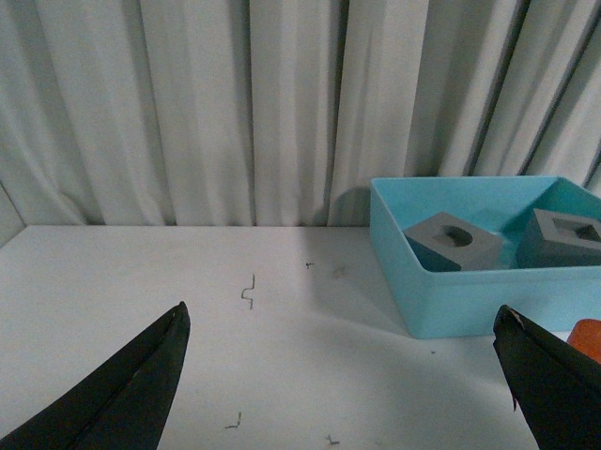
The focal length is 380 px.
Say whether the arm needs to shift left or right to align with the small orange cylinder. -> Right.
Relative to the gripper, how far over to the left or right is the blue box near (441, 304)? -> Just about 14.2 cm to the right.
left/right distance from the fingertips to the square-recessed gray cube near (447, 244) -> I'd say 17.5 cm to the right.
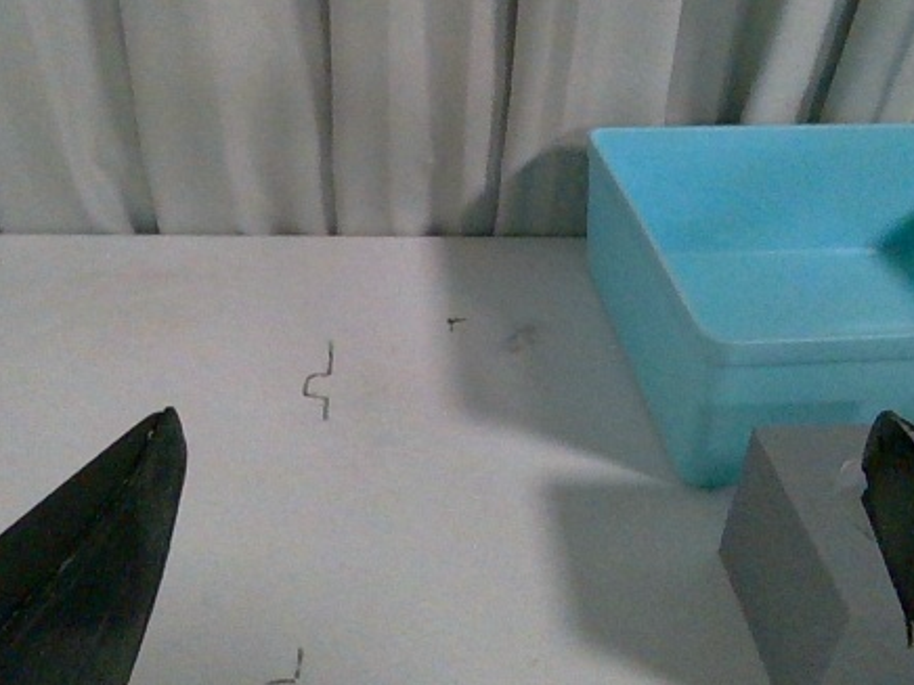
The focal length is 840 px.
Say whether the arm needs to shift left or right to align with the gray cube. -> Right.
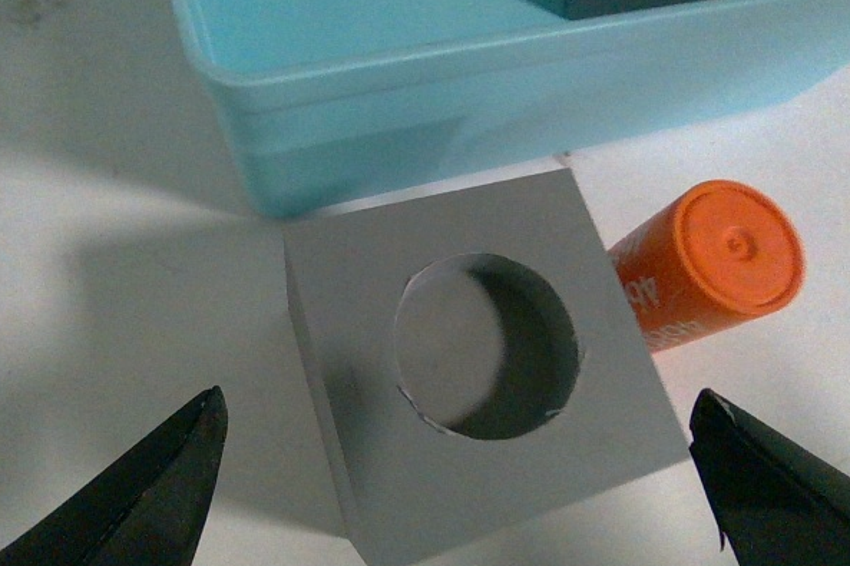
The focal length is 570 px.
Say whether the arm needs to shift left or right to align with the square-recessed gray cube near (572, 420). -> Right.
